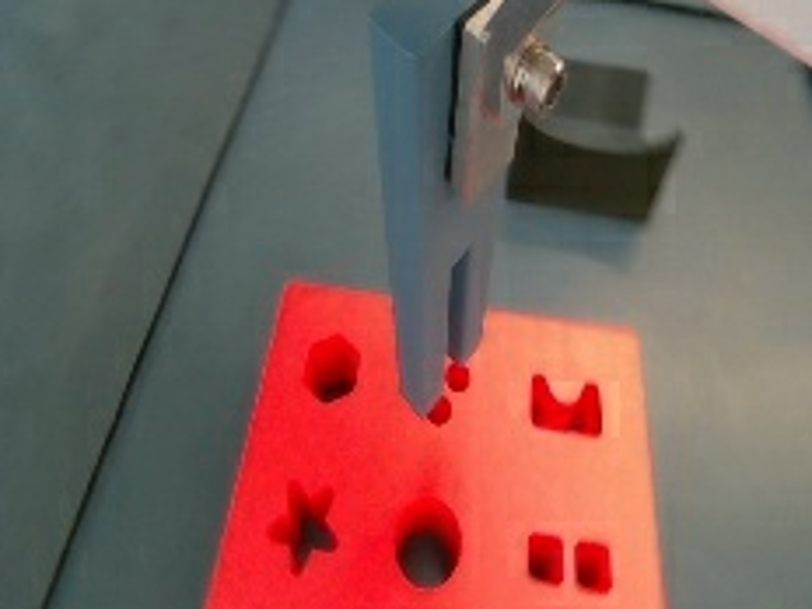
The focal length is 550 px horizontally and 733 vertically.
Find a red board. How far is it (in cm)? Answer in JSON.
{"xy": [530, 484], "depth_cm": 30.5}
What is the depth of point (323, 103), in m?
0.514
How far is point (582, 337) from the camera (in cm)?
34.7
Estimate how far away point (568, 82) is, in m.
0.490
